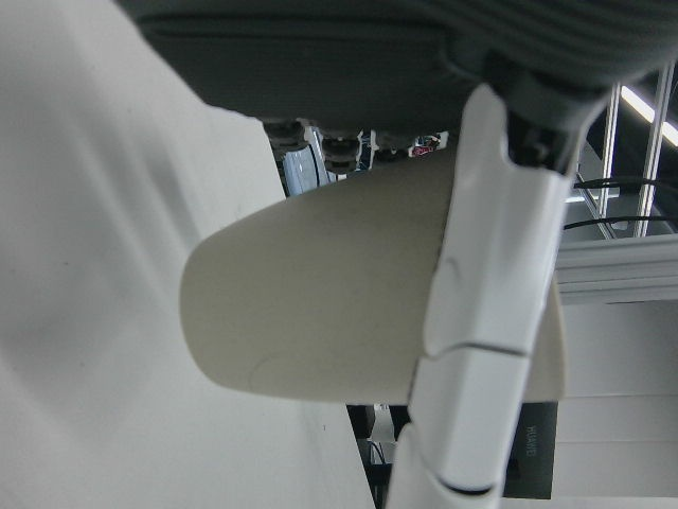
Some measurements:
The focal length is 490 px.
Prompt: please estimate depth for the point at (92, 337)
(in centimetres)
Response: The point at (92, 337) sits about 22.6cm away.

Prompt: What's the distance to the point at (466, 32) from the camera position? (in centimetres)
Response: 6.5cm.

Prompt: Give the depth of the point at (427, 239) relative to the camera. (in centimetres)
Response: The camera is 10.9cm from the point at (427, 239).

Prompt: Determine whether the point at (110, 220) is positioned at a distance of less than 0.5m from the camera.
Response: Yes.

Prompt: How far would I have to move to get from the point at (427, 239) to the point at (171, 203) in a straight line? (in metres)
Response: Close to 0.230m.

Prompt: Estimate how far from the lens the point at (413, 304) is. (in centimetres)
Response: Depth: 10.9cm.

